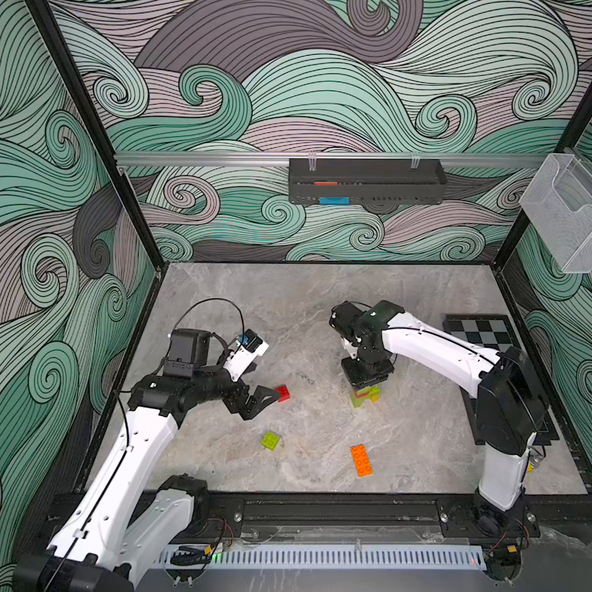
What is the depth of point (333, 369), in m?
0.98
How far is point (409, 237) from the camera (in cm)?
120.1
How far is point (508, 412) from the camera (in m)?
0.47
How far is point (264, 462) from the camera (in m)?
0.82
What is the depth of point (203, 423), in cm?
88.2
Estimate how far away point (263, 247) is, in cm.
122.4
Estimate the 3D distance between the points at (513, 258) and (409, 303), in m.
0.41
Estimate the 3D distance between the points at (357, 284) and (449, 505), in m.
0.65
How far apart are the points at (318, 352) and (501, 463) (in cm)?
54.1
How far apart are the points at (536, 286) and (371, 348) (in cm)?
73.0
